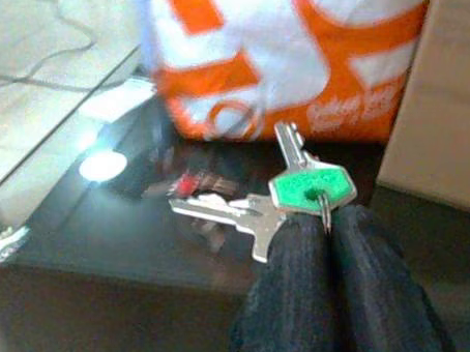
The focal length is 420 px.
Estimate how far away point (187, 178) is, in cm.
42.8
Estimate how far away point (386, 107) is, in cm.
44.8
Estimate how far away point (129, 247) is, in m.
0.356
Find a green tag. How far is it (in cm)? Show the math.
Position in the image: (297, 189)
Edges: (278, 198), (350, 183)
Size in the image = sqrt((350 - 278)^2 + (198 - 183)^2) = 74 px
Physical size ≈ 1.7 cm
Depth = focal length * physical size / size in the image = 420 * 1.7 / 74 = 9.6 cm
